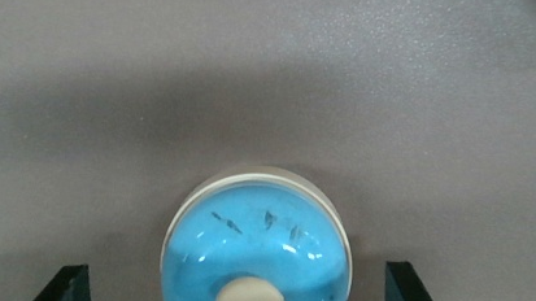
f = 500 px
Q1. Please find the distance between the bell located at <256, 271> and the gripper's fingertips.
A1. 1.0 inches

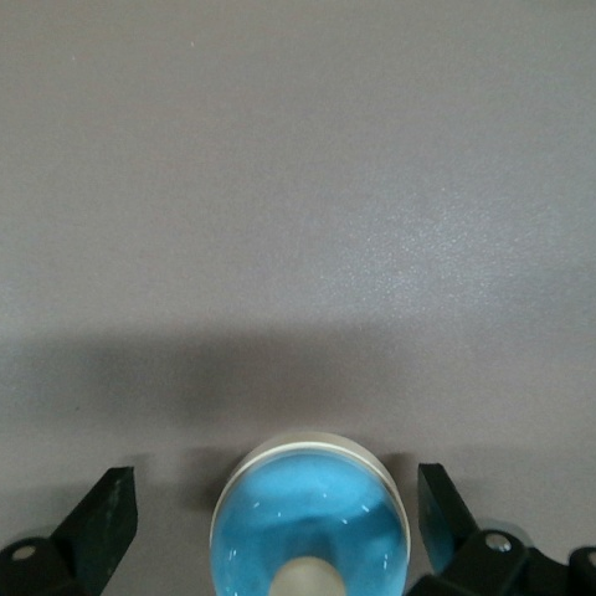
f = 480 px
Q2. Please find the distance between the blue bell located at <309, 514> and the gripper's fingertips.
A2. 1.5 inches

